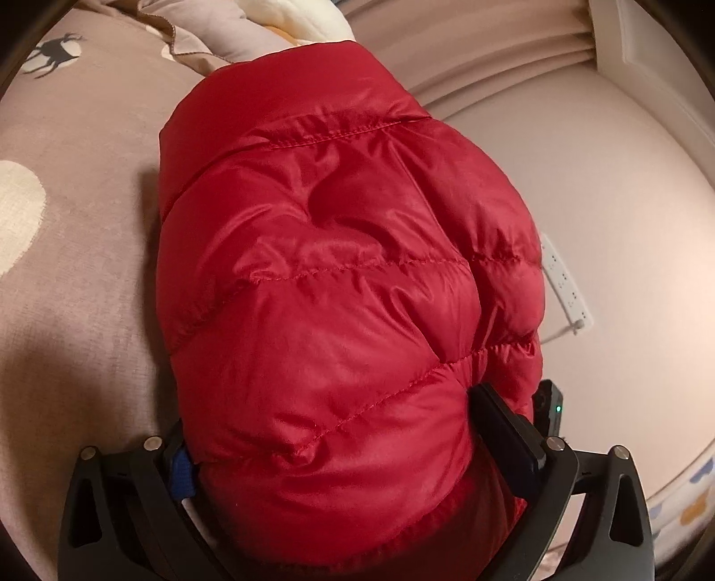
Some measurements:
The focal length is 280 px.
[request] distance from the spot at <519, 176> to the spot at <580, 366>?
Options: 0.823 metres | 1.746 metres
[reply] 0.823 metres
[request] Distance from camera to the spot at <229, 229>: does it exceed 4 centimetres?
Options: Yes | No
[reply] Yes
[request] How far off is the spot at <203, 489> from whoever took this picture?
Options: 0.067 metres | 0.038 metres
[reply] 0.067 metres
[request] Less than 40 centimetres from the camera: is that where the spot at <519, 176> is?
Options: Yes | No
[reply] No
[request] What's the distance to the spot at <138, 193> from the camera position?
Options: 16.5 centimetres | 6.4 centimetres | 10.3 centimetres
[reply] 10.3 centimetres
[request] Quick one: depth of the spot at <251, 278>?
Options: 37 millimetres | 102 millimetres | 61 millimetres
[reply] 61 millimetres
